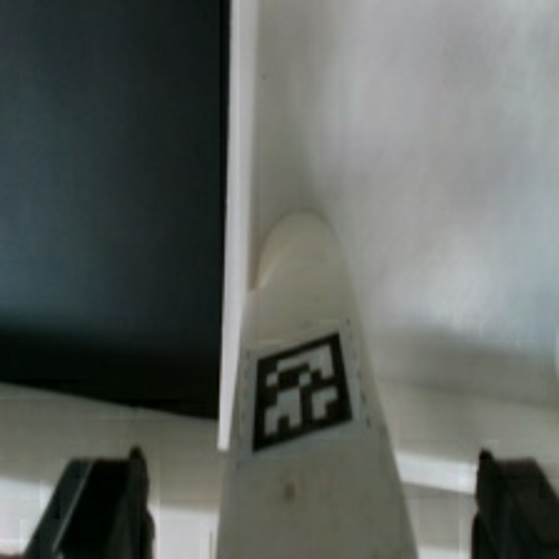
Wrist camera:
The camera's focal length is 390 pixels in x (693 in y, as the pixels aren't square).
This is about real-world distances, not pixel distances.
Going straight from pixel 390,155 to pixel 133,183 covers 9 centimeters.
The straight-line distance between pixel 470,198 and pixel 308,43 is 6 centimeters.
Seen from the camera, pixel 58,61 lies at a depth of 13 centimeters.
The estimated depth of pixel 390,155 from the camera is 14 centimeters.
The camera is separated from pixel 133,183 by 14 centimeters.
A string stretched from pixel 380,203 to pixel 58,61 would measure 11 centimeters.
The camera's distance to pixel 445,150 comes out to 13 centimeters.
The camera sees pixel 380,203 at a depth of 14 centimeters.
